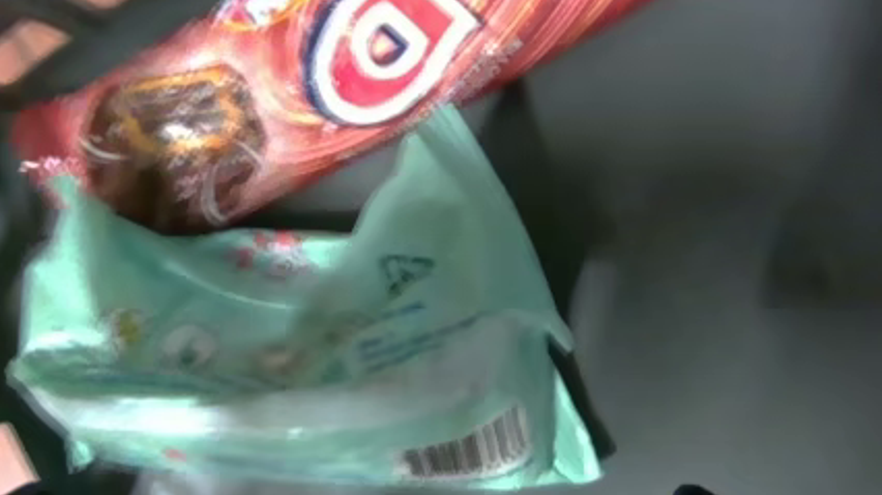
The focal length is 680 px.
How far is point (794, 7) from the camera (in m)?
0.128
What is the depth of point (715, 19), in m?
0.131
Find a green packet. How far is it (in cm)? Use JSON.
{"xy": [243, 353], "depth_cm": 13.2}
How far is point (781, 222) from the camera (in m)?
0.134
